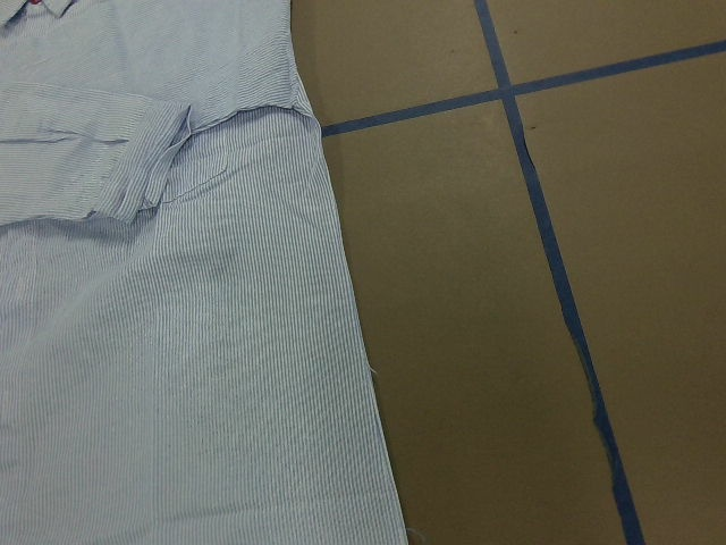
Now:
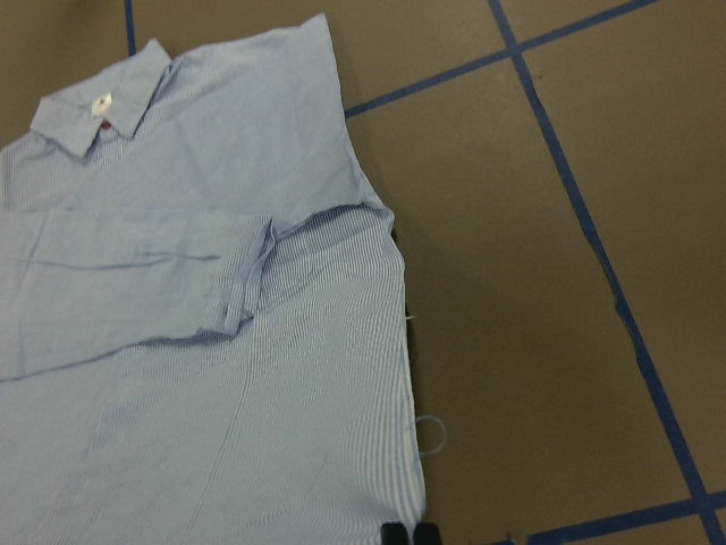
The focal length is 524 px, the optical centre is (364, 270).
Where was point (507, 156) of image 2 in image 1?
[485, 214]
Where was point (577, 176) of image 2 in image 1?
[564, 251]
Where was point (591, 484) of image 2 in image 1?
out of view
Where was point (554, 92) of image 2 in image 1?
[546, 148]
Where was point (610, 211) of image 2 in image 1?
[598, 299]
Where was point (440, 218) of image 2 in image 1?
[399, 278]
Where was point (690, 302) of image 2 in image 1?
[680, 423]
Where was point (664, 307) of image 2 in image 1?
[650, 425]
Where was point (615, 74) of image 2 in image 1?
[618, 138]
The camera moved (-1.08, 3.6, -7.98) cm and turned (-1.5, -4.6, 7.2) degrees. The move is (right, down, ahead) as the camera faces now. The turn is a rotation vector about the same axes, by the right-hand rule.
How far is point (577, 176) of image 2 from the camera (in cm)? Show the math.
Same point in image 1: (564, 251)
Lens distortion: small
Corrected for the turn = (564, 251) rotated by (1.5, 4.6, -7.2) degrees = (609, 208)
Parallax in x = 609 - 577 = 32 px
Pixels from centre = 609 - 364 = 245 px
Depth = (focal length * move right - pixels from centre * move ahead) / parallax = (524 * (-1.08) - 245 * (-7.98)) / 32 = (-565.92 - (-1955.1)) / 32 = 1389.18 / 32 = 43.4 cm
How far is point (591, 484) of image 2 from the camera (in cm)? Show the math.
Same point in image 1: out of view, so can't triangulate
Estimated depth: about 36.8 cm
